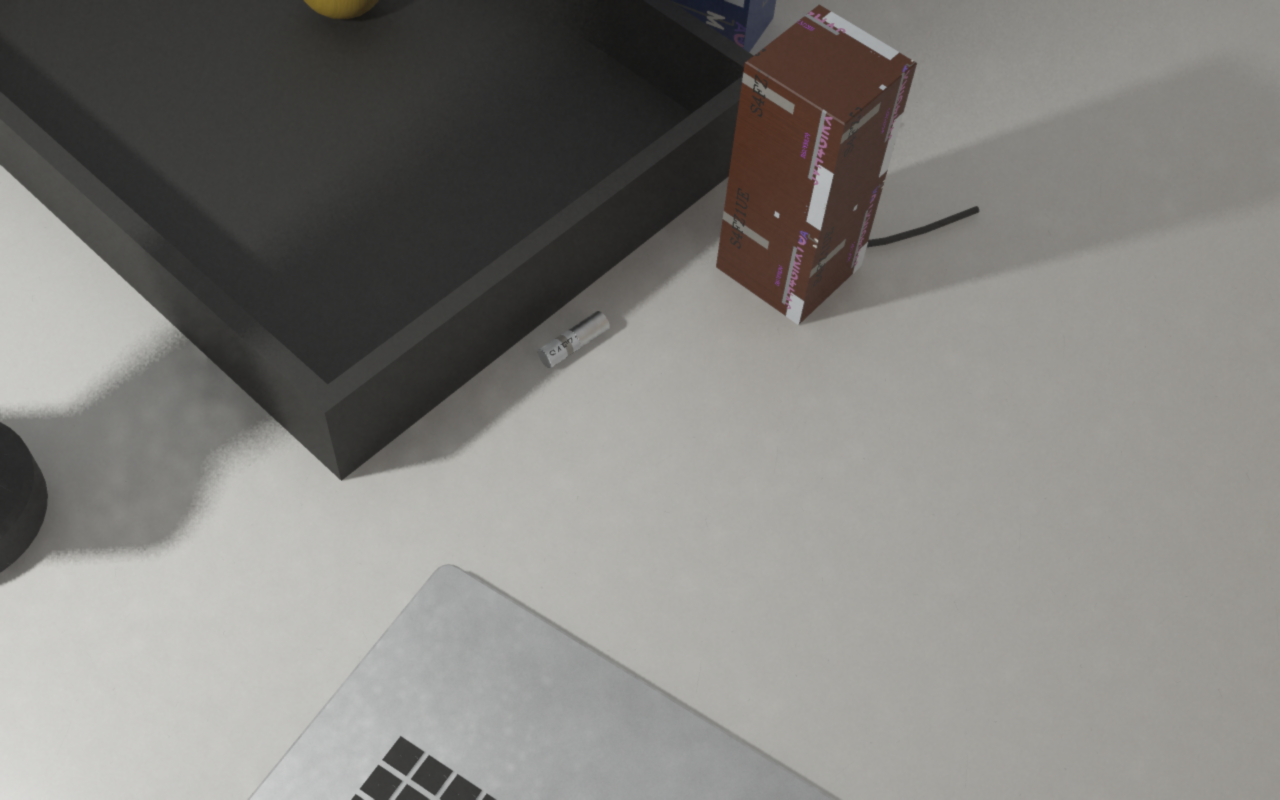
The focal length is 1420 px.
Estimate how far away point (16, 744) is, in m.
0.76
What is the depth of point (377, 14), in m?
1.10
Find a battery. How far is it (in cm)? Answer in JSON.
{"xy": [573, 339], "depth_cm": 91.7}
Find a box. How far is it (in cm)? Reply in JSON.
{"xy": [810, 160], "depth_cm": 83.4}
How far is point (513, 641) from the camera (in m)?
0.80
